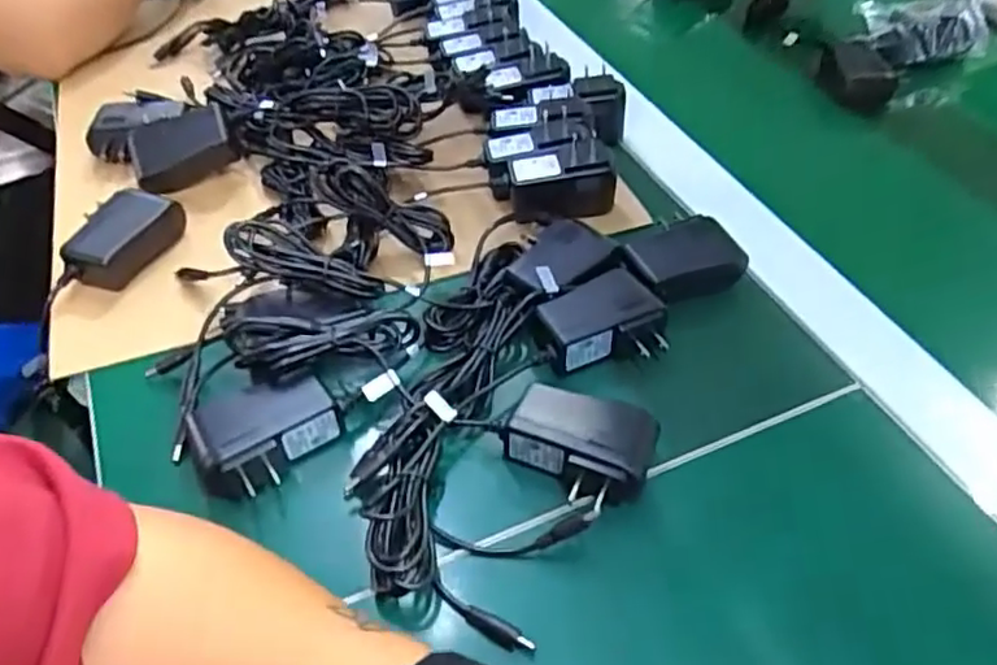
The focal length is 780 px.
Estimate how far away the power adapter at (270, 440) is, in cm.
39.8
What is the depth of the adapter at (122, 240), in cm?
50.7
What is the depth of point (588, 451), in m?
0.374
